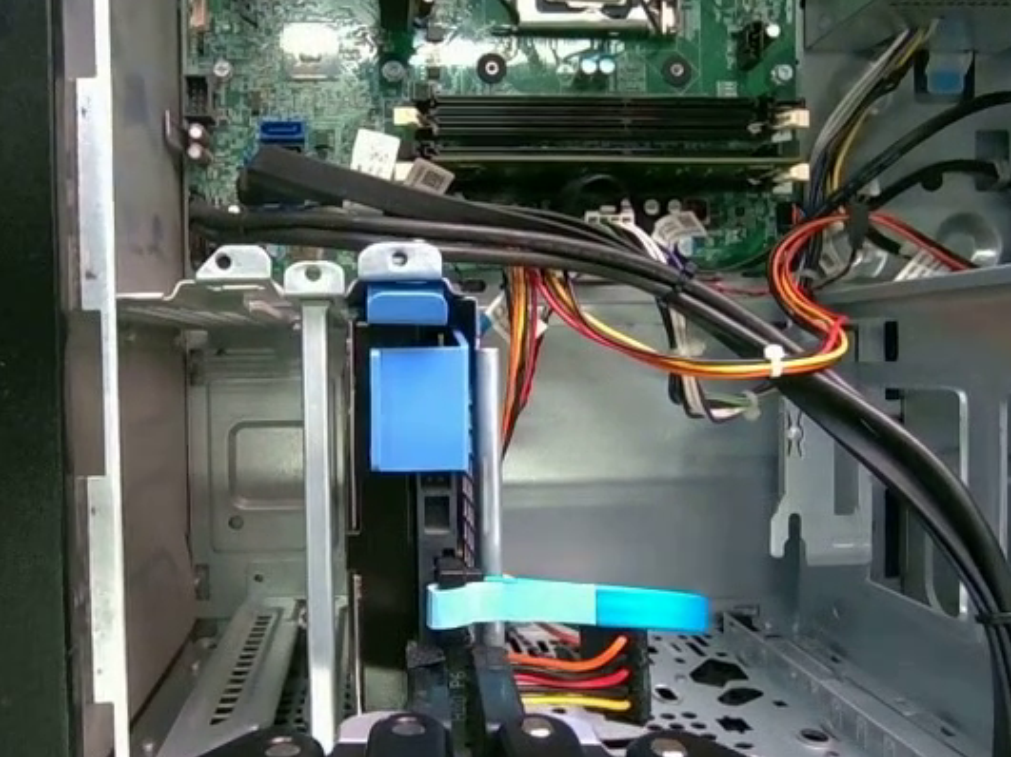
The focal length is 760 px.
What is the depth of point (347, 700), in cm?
16.6
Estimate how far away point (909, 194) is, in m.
0.315
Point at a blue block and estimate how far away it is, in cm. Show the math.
Location: (417, 383)
Edge pixels: (420, 349), (420, 470)
Size in the image = 470 − 349 = 121 px
Real size ≈ 2.5 cm
Depth = focal length × real size ÷ size in the image = 760 × 2.5 ÷ 121 = 15.7 cm
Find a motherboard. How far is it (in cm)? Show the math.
Location: (577, 63)
Edge pixels: (185, 91), (794, 91)
Size in the image = 794 − 185 = 609 px
Real size ≈ 24.1 cm
Depth = focal length × real size ÷ size in the image = 760 × 24.1 ÷ 609 = 30.1 cm
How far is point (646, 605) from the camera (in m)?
0.160
